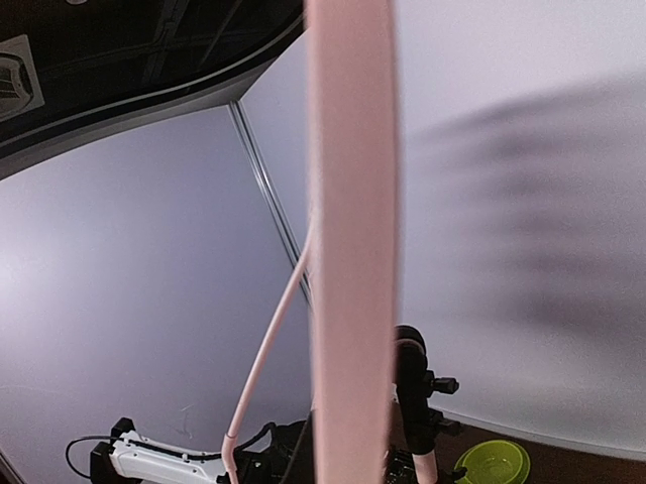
> What's the camera's distance to point x=50, y=260?
A. 61.9 cm
B. 29.7 cm
C. 14.3 cm
A
> Determine whether point x=76, y=346 or point x=533, y=233 is closer to the camera.
A. point x=533, y=233
B. point x=76, y=346
A
> Depth reading at point x=618, y=184?
A. 22.4 cm
B. 15.1 cm
C. 33.3 cm
C
